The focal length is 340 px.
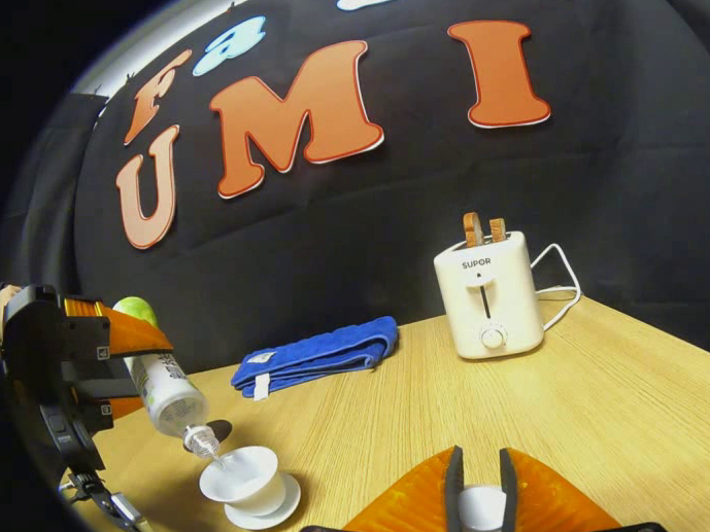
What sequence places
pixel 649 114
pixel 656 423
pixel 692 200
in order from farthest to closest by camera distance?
pixel 649 114, pixel 692 200, pixel 656 423

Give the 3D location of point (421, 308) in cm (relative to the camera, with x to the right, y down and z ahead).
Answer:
(13.4, 9.7, 65.2)

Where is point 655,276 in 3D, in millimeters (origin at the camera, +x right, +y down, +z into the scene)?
(562, 3, 438)

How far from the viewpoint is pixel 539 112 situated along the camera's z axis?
0.504 metres

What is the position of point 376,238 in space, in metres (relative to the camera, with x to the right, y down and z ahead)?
(0.040, -0.060, 0.639)

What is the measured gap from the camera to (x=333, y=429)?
34.1cm

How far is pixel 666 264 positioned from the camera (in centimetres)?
41.5

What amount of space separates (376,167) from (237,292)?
0.421 metres

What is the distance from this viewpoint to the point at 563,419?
206 millimetres

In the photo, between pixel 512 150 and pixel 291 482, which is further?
pixel 512 150

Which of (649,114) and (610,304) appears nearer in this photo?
(649,114)

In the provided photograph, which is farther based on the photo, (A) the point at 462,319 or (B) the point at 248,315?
(B) the point at 248,315

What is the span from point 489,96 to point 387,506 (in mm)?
677

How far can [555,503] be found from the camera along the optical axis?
6.5 centimetres

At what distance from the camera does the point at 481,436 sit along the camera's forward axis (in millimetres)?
232

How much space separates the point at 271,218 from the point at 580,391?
0.633 meters

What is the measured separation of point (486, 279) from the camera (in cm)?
36.3

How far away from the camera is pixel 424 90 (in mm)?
551

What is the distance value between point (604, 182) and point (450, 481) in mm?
670

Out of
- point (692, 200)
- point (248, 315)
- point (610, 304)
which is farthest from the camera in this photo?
point (248, 315)

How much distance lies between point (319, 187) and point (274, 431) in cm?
48.3

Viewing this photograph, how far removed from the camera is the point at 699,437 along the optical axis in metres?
0.099

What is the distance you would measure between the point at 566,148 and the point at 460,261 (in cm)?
39.1
